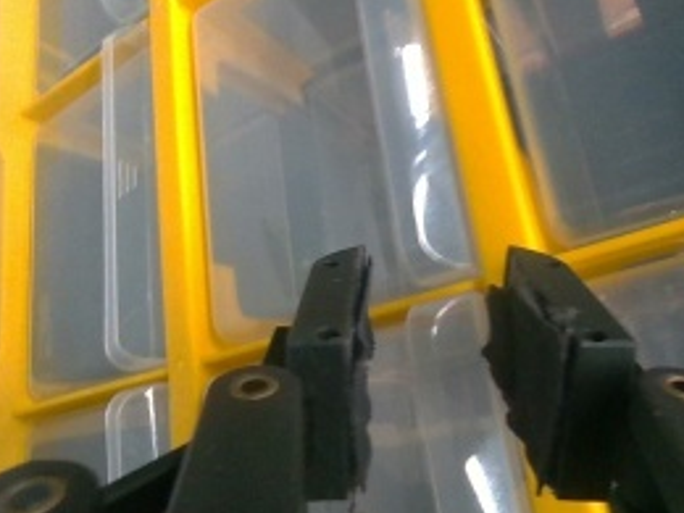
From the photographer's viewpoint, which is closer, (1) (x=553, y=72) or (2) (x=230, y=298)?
(1) (x=553, y=72)

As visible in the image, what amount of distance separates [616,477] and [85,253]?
183mm

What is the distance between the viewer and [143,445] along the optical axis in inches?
6.03

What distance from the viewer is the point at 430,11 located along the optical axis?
0.132m

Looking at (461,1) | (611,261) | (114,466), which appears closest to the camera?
(611,261)

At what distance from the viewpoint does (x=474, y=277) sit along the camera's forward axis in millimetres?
100

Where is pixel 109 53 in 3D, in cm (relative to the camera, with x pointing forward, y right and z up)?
(19.4, -7.6, 6.7)

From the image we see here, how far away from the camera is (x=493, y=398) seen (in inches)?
3.60

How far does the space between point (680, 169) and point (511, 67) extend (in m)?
0.044

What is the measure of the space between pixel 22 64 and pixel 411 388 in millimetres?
232

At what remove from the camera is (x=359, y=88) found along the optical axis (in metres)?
0.139

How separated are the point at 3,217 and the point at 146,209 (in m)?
0.084

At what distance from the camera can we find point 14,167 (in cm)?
23.3

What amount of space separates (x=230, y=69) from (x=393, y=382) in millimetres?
117

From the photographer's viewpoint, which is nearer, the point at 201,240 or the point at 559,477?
the point at 559,477

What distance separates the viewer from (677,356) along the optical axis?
87 millimetres

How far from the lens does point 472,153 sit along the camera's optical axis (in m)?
0.119

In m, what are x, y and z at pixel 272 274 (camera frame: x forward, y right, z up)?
(0.147, -0.017, -0.005)

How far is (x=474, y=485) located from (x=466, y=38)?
0.303 ft

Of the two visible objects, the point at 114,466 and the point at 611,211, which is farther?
the point at 114,466

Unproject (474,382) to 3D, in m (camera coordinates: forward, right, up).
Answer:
(0.093, 0.022, -0.021)

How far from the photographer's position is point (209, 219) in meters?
0.169

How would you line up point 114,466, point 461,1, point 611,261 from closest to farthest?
point 611,261 < point 461,1 < point 114,466
